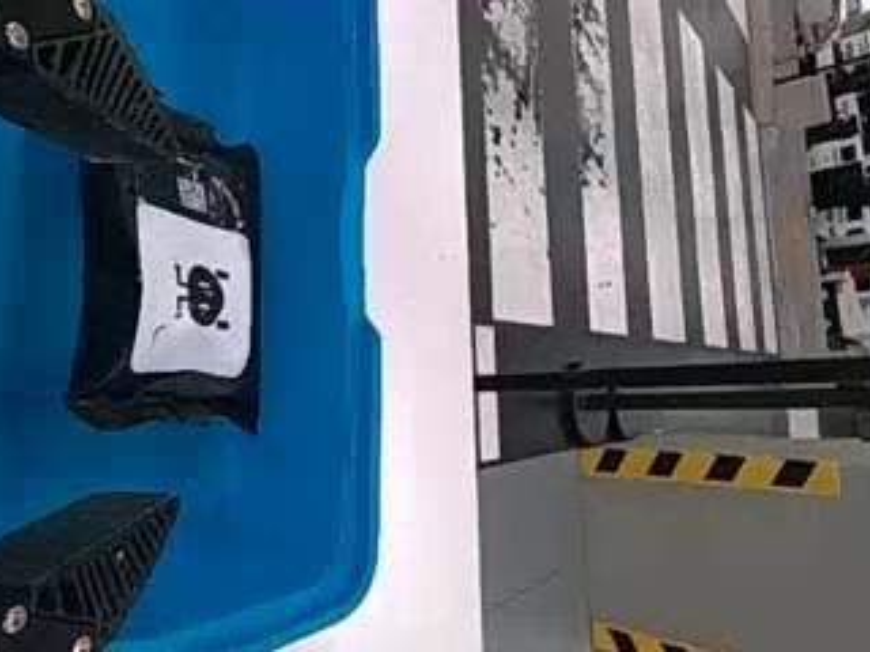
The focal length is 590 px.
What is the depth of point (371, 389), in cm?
25.7
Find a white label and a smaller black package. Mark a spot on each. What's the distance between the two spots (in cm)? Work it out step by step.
White label: pixel (194, 335), depth ≈ 23.4 cm
Smaller black package: pixel (164, 368), depth ≈ 22.2 cm
Gap across the image ≈ 1.4 cm
Depth gap = 23.4 - 22.2 = 1.2 cm
Total distance = √(gap across the image² + depth gap²) = √(1.4² + 1.2²) = 1.8 cm
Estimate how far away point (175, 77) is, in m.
0.276
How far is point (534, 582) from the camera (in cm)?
193.3
